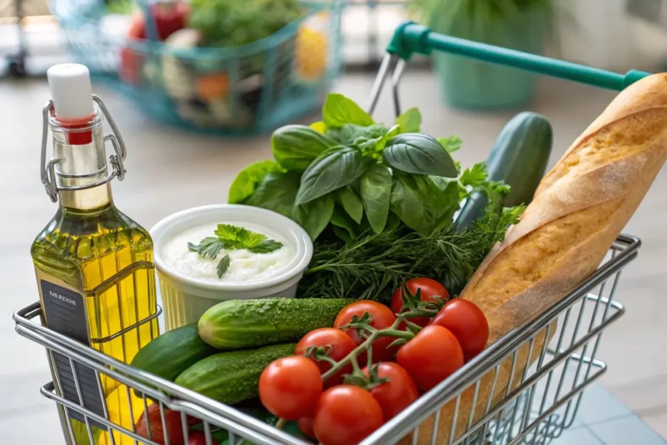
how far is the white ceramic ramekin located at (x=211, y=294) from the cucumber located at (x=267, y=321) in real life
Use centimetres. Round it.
5 cm
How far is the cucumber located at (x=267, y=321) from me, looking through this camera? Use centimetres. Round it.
66 cm
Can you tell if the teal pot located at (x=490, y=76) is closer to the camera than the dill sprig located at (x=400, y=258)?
no
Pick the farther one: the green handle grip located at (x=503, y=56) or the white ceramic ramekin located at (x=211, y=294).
the green handle grip
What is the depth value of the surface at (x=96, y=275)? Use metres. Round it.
0.65 m
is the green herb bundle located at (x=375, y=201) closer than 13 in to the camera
no
